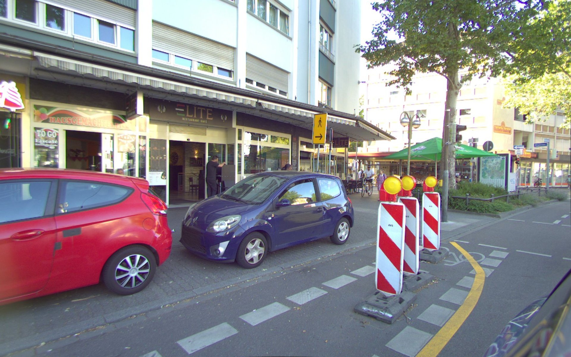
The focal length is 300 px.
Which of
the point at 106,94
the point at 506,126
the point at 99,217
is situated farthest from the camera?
the point at 506,126

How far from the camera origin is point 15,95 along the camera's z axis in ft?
23.0

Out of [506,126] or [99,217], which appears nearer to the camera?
[99,217]

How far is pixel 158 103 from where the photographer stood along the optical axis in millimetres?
9272

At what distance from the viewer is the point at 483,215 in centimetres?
1018

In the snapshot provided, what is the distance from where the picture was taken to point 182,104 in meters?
9.80

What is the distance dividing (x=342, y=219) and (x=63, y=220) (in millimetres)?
4689

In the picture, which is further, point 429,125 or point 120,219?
point 429,125

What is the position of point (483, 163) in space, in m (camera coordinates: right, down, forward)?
(11.02, -0.59, 16.11)

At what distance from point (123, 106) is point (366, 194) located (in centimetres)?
1389

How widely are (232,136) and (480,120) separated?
28.7 meters

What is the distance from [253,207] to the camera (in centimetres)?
466

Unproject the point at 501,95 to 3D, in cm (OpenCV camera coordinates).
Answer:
(2201, -763, 2961)

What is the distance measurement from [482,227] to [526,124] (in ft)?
108

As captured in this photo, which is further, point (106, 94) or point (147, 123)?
point (147, 123)

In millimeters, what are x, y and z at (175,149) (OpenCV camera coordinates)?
(-6728, -1567, 18598)

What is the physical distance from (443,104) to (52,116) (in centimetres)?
3337

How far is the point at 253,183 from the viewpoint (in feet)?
18.3

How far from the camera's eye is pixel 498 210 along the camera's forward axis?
416 inches

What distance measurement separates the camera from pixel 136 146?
29.3 ft

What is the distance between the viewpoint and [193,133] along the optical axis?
10.9 metres

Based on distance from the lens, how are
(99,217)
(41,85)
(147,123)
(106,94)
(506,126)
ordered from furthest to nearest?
(506,126)
(147,123)
(106,94)
(41,85)
(99,217)

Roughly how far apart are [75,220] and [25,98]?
6.11 meters
